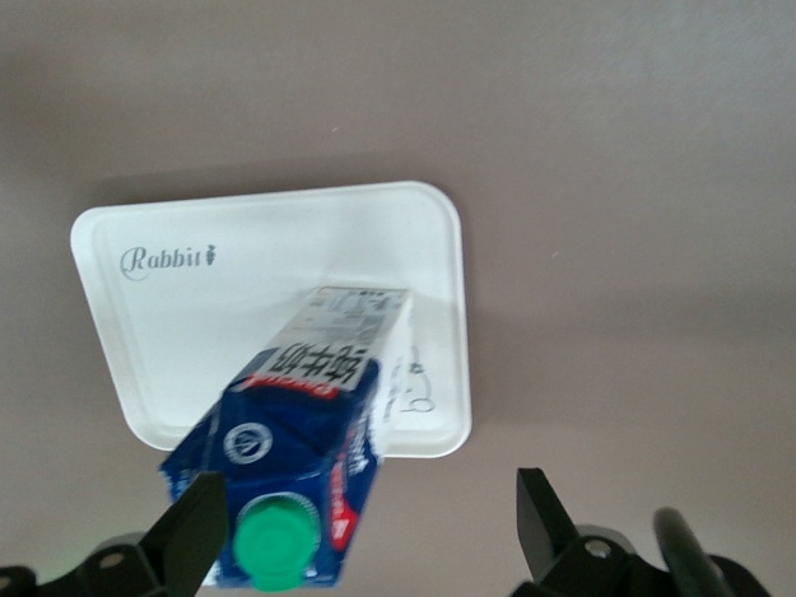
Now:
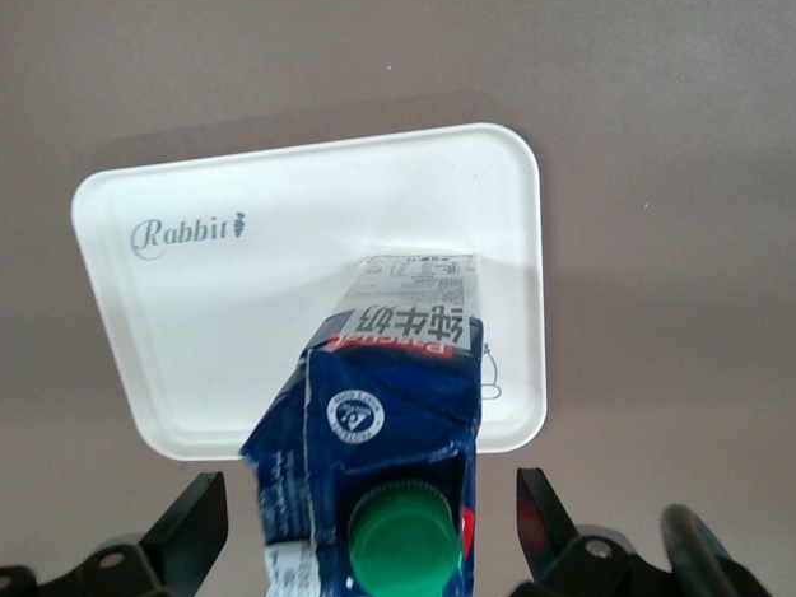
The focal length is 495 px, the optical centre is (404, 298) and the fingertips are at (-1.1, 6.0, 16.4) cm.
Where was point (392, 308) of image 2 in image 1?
[310, 348]
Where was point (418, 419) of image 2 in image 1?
[293, 448]
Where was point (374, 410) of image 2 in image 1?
[265, 439]
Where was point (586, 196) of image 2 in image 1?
[502, 245]
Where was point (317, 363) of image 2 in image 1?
[227, 400]
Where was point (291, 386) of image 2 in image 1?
[207, 416]
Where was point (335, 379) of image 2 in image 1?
[238, 414]
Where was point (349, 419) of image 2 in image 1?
[243, 445]
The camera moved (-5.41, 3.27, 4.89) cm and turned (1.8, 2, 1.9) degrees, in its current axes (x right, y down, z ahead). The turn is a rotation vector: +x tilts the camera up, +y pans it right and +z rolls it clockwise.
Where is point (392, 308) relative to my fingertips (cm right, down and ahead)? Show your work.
In image 1: (310, 348)
Lens distortion: small
With the camera's turn undone = (310, 348) rotated by (-1.8, -2, -1.9) degrees = (294, 368)
Disparity in x = 294 - 392 = -98 px
Pixels from centre = 294 - 404 = -110 px
Depth = (focal length * move right - pixels from centre * move ahead) / disparity = (495 * (-5.41) - (-110) * 4.89) / (-98) = (-2677.95 - (-537.9)) / (-98) = -2140.05 / (-98) = 21.8 cm
Right of the camera = (x - centre x) * depth / focal length = (392 - 404) * 21.8 / 495 = -0.5 cm
Down from the camera = (y - centre y) * depth / focal length = (308 - 298) * 21.8 / 495 = 0.4 cm
Offset = (right, down, depth) - fingertips = (-0.5, 0.4, 21.8) - (-1.1, 6.0, 16.4) = (0.6, -5.6, 5.4) cm
Between the fingers? no
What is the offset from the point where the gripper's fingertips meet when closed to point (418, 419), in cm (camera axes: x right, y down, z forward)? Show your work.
In image 1: (293, 448)
Lens distortion: small
With the camera's turn undone = (293, 448) rotated by (-1.8, -2, -1.9) degrees = (279, 470)
Disparity in x = 279 - 418 = -139 px
Pixels from centre = 279 - 404 = -125 px
Depth = (focal length * move right - pixels from centre * move ahead) / disparity = (495 * (-5.41) - (-125) * 4.89) / (-139) = (-2677.95 - (-611.25)) / (-139) = -2066.7 / (-139) = 14.9 cm
Right of the camera = (x - centre x) * depth / focal length = (418 - 404) * 14.9 / 495 = 0.4 cm
Down from the camera = (y - centre y) * depth / focal length = (419 - 298) * 14.9 / 495 = 3.6 cm
Offset = (right, down, depth) - fingertips = (0.4, 3.6, 14.9) - (-1.1, 6.0, 16.4) = (1.5, -2.4, -1.5) cm
Between the fingers? no
